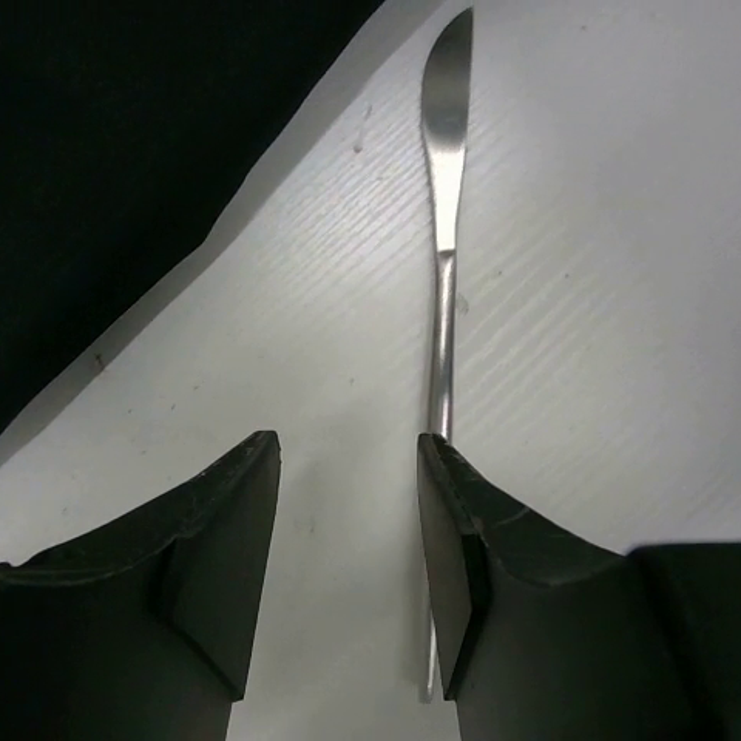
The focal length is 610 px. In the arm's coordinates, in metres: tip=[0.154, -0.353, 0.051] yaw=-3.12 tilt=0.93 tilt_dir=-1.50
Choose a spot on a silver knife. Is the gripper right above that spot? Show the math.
Silver knife: at (446, 263)
Where the gripper would land: (371, 435)
Gap right in the picture: about 0.024 m
Gap up in the picture: about 0.053 m
Picture right, in the arm's axes = (cos(yaw), sin(yaw)) = (cos(-3.12), sin(-3.12)) = (-1.000, -0.022)
Picture up, in the arm's axes = (-sin(yaw), cos(yaw)) = (0.022, -1.000)
Move = gap right * picture right + gap up * picture up = 0.024 * (-1.000, -0.022) + 0.053 * (0.022, -1.000) = (-0.023, -0.054) m
New position = tip + move = (0.154, -0.353) + (-0.023, -0.054) = (0.131, -0.407) m
Length of the move = sqrt((-0.023)^2 + (-0.054)^2) = 0.059 m
Lined up (within 0.02 m)? 0.059 >= 0.02, so no
